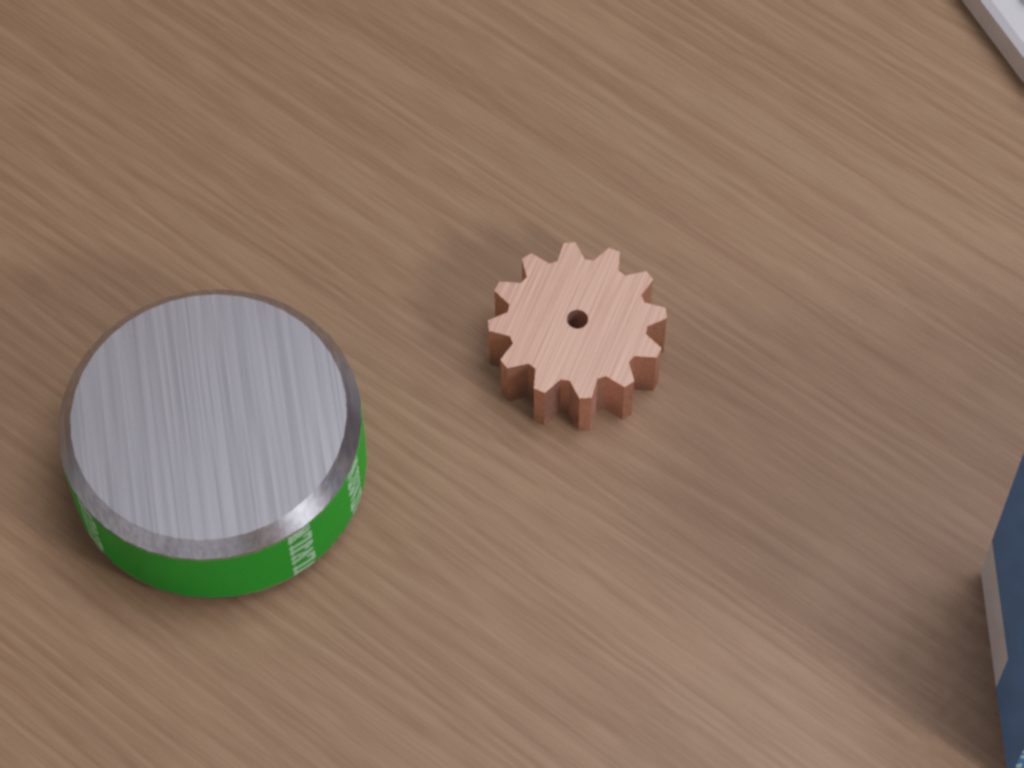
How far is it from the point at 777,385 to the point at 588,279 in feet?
0.211

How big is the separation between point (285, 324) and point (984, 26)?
249 mm

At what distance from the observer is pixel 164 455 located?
0.748 m

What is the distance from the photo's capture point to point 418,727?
2.454 ft

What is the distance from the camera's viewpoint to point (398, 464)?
2.578ft

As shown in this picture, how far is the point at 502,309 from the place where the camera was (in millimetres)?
794

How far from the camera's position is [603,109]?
0.843 meters

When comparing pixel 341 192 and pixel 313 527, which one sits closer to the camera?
pixel 313 527

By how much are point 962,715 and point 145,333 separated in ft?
0.828

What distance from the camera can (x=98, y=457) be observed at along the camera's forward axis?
748mm

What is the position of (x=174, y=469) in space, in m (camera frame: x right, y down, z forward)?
(-0.093, 0.024, 0.746)

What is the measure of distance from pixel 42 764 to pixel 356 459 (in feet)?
0.394

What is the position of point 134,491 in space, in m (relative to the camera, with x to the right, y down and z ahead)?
(-0.104, 0.030, 0.743)

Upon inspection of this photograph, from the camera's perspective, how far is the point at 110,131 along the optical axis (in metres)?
0.840

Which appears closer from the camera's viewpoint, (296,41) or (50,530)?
(50,530)

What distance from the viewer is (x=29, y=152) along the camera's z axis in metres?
0.837

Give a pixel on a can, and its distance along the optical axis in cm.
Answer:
[214,443], 75.0 cm
